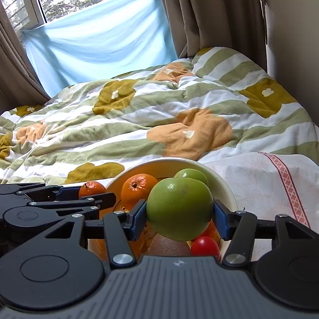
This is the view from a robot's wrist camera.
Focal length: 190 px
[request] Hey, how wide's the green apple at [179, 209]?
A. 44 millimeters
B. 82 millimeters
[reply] A
